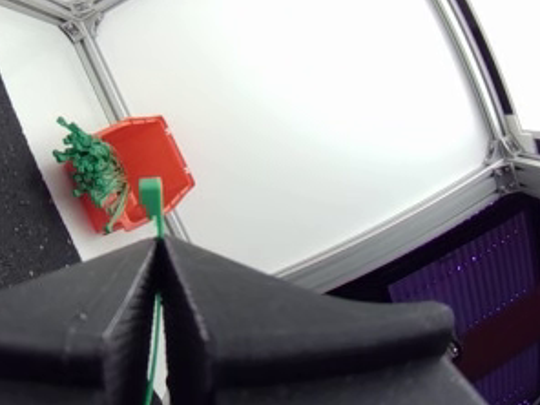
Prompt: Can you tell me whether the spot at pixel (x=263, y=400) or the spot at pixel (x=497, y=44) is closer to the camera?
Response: Of the spot at pixel (x=263, y=400) and the spot at pixel (x=497, y=44), the camera is closer to the spot at pixel (x=263, y=400).

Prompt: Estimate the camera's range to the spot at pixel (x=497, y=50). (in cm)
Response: From where the picture was taken, the spot at pixel (x=497, y=50) is about 73.0cm away.

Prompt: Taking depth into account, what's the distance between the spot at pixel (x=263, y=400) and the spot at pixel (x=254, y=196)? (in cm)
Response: The actual distance between the spot at pixel (x=263, y=400) and the spot at pixel (x=254, y=196) is close to 84.0cm.

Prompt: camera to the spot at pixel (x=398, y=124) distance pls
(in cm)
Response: The scene depth at the spot at pixel (x=398, y=124) is 85.1cm.

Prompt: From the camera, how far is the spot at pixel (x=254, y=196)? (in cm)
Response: The scene depth at the spot at pixel (x=254, y=196) is 88.0cm.

